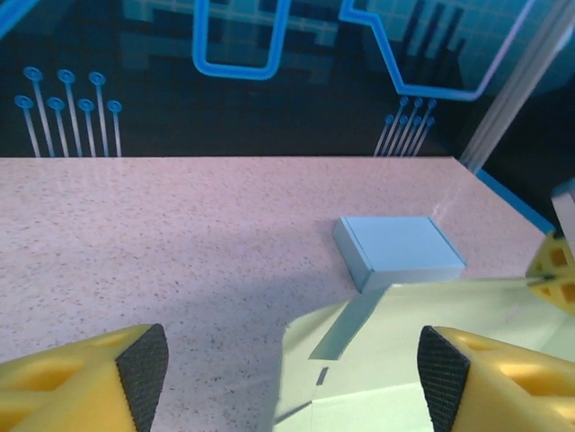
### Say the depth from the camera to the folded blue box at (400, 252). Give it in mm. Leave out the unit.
461

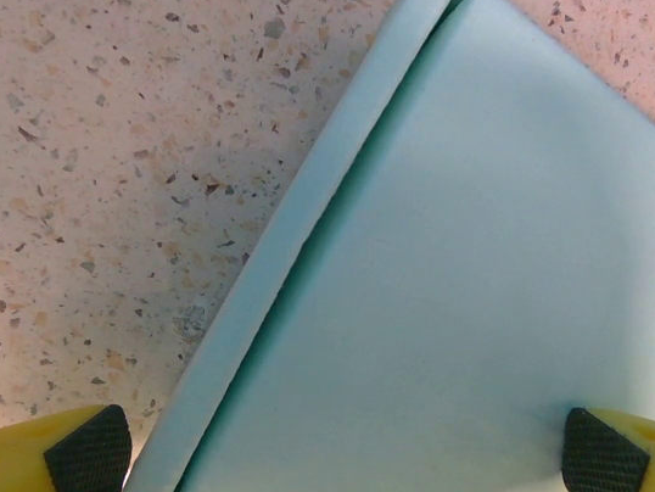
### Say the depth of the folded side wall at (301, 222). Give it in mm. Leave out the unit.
75

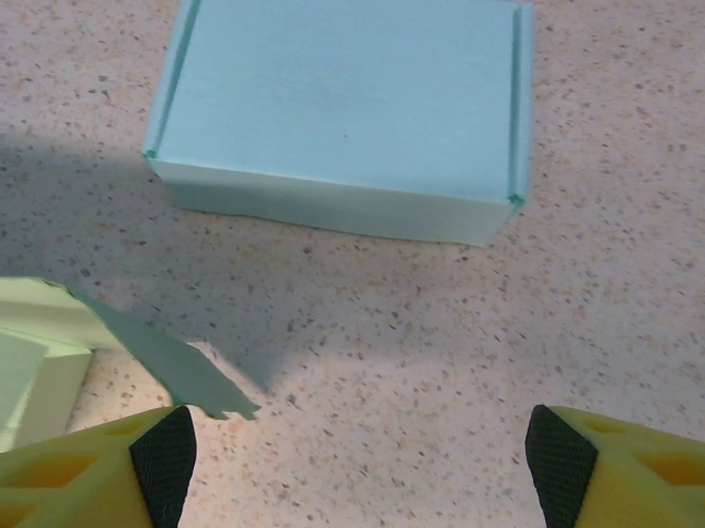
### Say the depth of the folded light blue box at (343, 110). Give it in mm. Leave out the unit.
176

